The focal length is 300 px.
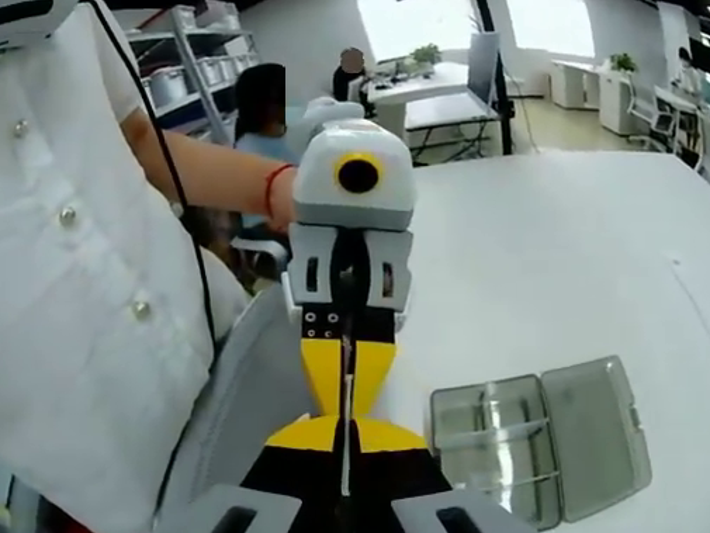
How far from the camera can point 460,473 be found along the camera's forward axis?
22.8cm

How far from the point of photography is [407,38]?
329.1cm

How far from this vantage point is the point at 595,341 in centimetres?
27.8

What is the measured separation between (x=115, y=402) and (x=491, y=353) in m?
0.371

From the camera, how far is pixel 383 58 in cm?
349.8

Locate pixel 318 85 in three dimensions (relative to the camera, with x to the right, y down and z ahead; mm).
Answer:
(-496, -2581, 3635)

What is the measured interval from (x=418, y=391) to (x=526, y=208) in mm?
414

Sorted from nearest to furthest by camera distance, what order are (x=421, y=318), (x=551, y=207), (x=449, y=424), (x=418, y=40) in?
(x=449, y=424) → (x=421, y=318) → (x=551, y=207) → (x=418, y=40)

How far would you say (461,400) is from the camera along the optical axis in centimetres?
29.0

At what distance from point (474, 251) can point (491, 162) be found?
369 millimetres

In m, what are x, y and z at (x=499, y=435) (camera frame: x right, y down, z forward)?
(0.151, 0.171, 0.244)

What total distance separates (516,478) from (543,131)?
3511mm

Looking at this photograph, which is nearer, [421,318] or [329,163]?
[329,163]

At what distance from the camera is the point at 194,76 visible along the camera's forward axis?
1459 millimetres

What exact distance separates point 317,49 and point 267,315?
14.175 feet

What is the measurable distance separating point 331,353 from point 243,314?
0.551ft

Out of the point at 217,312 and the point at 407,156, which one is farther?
the point at 217,312

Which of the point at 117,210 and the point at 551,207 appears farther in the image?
the point at 551,207

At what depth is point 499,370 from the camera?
0.987 feet

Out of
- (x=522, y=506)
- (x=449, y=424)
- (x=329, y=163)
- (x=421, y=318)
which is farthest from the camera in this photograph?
(x=421, y=318)

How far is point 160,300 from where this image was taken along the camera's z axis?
0.182m

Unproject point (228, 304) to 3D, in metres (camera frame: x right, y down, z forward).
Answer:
(-0.123, 0.036, 0.270)

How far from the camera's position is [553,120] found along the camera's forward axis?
2818 millimetres
